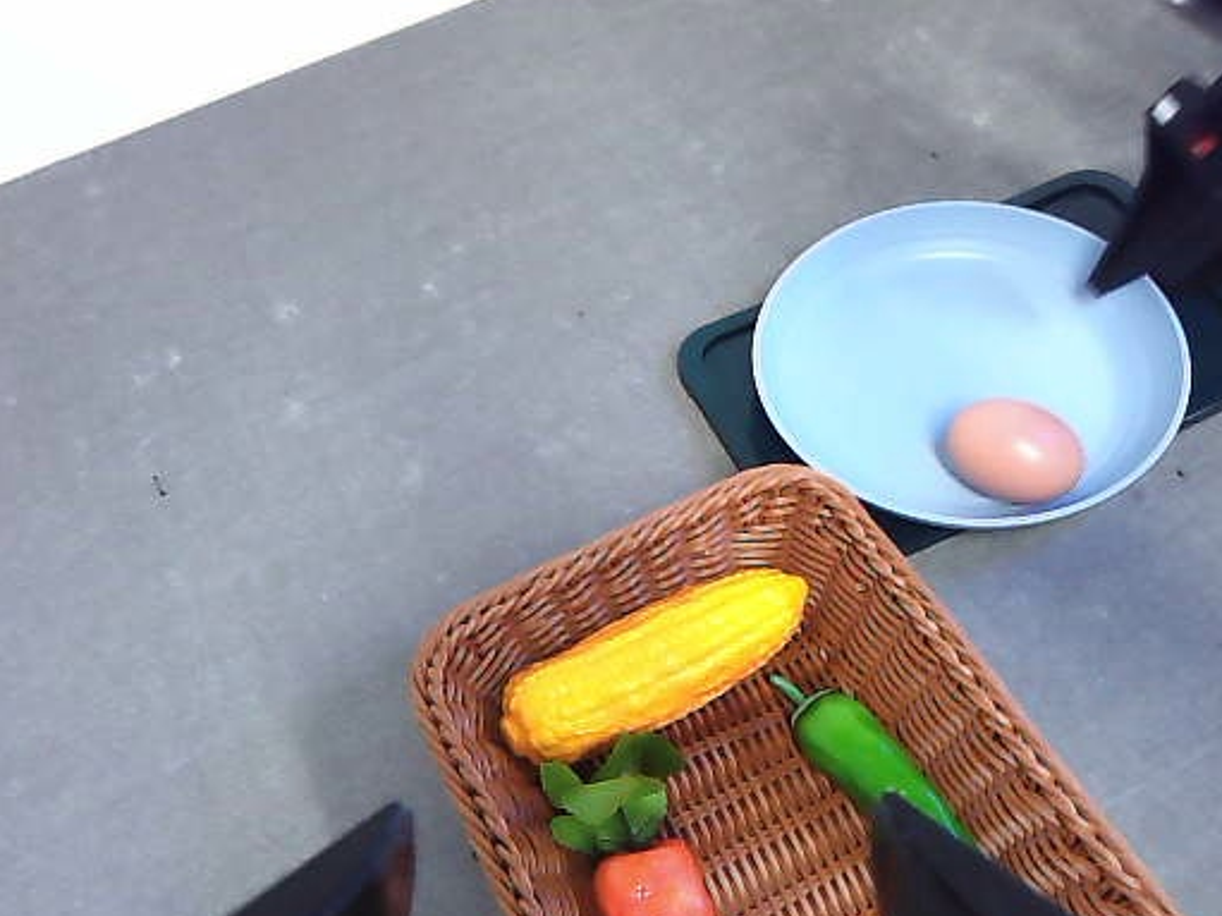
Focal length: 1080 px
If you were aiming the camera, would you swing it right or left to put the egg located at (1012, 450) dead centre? right
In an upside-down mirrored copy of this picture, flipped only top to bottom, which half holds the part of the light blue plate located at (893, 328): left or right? right
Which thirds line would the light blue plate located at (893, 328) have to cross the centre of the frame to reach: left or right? left
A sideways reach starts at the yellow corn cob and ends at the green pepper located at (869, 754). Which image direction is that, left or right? right
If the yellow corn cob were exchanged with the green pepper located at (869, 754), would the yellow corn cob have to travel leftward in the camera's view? no
